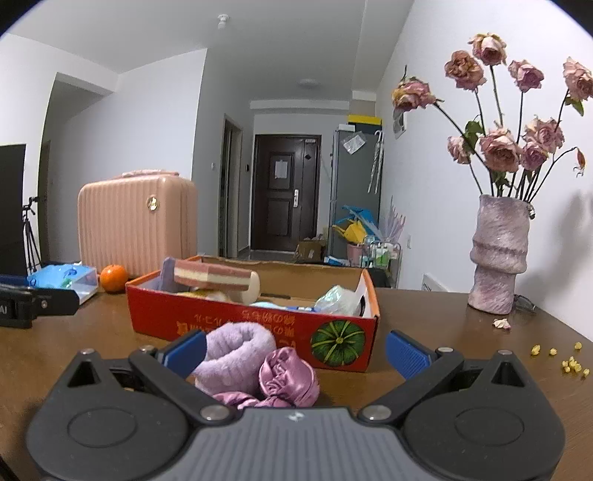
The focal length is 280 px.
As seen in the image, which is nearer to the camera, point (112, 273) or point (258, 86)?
point (112, 273)

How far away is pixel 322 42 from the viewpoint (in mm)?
2144

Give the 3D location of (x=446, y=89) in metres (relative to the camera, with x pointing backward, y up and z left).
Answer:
(-1.034, 0.902, -0.754)

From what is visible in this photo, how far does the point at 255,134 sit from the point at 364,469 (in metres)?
5.080

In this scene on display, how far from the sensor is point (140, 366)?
0.071 meters

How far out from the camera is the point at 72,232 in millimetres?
2843

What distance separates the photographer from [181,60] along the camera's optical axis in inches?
88.71

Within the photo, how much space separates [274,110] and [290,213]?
187.0 centimetres

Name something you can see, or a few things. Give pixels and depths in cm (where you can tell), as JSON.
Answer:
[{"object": "fluffy purple ring", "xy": [237, 352]}, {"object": "brown table", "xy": [426, 326], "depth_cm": 41.6}, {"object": "crinkly clear bag", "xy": [339, 299]}, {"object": "shiny pink scrunchie", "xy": [288, 377], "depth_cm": 20.5}, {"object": "red box", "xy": [278, 322], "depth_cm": 28.9}]

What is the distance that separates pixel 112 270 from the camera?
0.470 meters

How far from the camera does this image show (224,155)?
11.623 ft

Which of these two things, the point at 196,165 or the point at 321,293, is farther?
the point at 196,165

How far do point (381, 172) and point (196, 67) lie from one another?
2.385 metres

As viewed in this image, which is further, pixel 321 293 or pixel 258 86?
pixel 258 86

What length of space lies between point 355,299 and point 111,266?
0.479 meters

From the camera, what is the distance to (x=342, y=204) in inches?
115.93

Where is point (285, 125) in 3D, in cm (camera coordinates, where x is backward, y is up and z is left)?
(-435.4, 245.4, 21.4)

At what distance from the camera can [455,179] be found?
107.5 centimetres
